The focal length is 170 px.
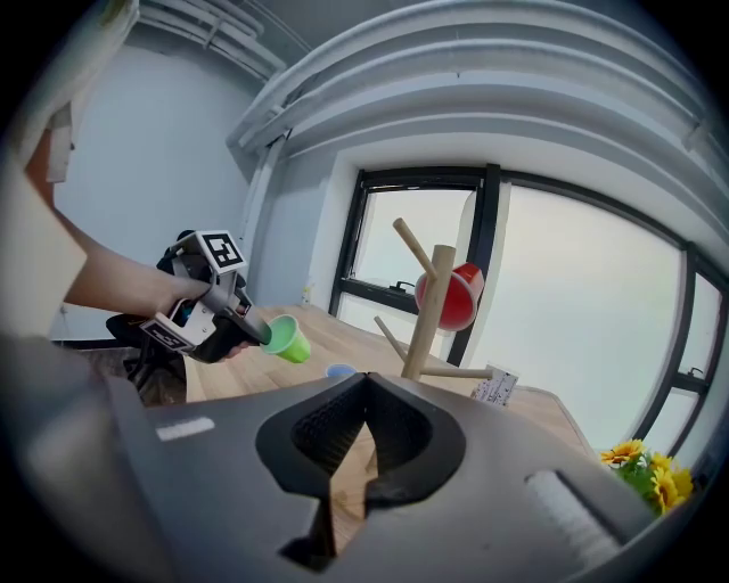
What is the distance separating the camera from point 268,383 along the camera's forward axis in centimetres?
34.4

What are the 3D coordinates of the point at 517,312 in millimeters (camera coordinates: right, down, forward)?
(811, 131, 749)

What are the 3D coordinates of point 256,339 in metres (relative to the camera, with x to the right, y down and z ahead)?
(-0.171, 0.081, 0.236)

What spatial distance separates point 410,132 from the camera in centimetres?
71.9

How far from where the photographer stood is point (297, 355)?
0.887 feet

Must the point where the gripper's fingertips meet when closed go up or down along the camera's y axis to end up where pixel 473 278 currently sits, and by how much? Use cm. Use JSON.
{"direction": "up", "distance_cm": 6.4}

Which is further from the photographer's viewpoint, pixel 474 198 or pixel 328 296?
pixel 328 296

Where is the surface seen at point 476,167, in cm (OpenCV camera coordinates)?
(64.5, -70.8, 78.9)

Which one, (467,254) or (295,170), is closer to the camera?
(467,254)

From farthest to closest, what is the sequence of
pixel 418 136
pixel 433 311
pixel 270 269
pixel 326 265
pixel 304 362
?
pixel 270 269, pixel 326 265, pixel 418 136, pixel 304 362, pixel 433 311

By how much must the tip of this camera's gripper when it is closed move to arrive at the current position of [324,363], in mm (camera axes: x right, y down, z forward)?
(-122, 175, 381)

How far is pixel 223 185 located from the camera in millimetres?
1198

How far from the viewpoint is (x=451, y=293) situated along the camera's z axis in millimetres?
166

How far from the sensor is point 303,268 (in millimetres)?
1089

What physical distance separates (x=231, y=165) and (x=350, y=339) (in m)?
1.920

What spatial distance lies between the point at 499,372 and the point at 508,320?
1.997 ft

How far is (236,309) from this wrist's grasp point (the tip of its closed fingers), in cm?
20.3

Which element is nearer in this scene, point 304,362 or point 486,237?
point 304,362

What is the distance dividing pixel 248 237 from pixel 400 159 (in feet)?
4.180

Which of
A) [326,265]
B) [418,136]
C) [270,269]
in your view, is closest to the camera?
[418,136]

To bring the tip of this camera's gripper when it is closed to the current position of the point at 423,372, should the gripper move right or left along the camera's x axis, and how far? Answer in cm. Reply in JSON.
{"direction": "right", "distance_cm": 6.4}

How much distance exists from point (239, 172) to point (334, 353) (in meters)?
1.908

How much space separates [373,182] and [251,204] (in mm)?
993

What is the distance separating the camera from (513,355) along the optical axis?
0.745 meters

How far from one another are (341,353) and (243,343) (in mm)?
389

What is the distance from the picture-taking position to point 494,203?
0.728 metres

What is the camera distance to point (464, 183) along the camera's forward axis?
0.831 meters
